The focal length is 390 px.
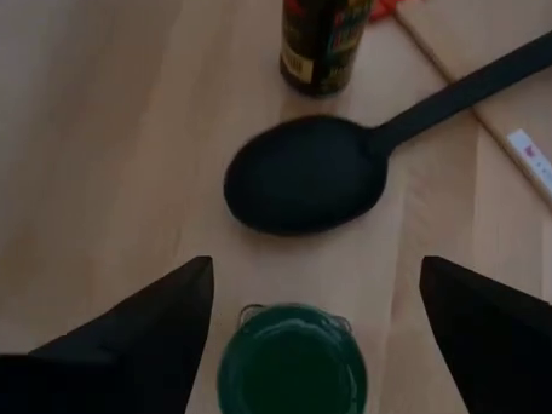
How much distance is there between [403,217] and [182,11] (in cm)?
20.8

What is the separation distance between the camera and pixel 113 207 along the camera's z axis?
23.8 cm

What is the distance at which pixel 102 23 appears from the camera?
273 mm

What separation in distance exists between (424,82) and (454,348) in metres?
0.218

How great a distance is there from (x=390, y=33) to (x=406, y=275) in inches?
6.65

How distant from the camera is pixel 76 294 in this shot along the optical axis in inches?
8.82

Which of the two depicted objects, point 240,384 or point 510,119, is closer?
point 240,384

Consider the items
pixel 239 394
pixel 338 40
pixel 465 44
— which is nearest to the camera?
pixel 239 394

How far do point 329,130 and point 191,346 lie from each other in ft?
0.562

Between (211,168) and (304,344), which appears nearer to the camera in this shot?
(304,344)

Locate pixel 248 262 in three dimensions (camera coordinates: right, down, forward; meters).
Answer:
(-0.016, 0.032, 0.230)

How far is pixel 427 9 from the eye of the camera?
27.6 centimetres

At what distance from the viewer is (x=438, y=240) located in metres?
0.235

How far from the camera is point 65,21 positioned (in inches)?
10.74

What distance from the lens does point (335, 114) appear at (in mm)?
257

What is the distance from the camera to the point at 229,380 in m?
0.112

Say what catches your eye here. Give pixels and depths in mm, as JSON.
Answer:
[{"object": "green lid", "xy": [291, 368], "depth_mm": 112}]

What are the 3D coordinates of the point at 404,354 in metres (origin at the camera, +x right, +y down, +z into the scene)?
(0.072, 0.082, 0.217)
